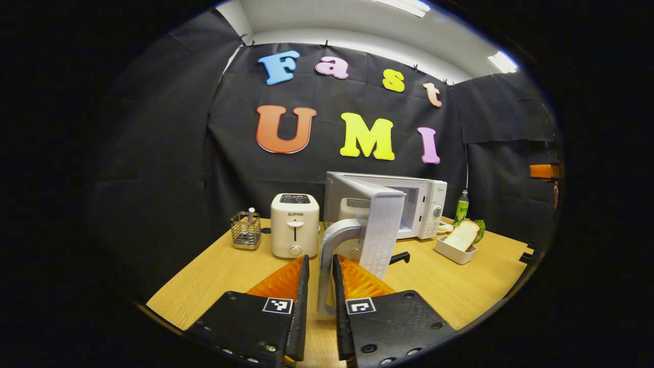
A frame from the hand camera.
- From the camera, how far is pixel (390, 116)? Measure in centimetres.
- About 93.9 centimetres
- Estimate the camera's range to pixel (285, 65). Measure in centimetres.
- About 76.2 centimetres
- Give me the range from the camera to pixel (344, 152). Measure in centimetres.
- About 89.9 centimetres
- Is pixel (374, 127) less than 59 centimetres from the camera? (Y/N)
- N
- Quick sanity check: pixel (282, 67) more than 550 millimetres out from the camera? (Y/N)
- Y
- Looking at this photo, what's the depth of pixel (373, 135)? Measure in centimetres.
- About 92.7 centimetres
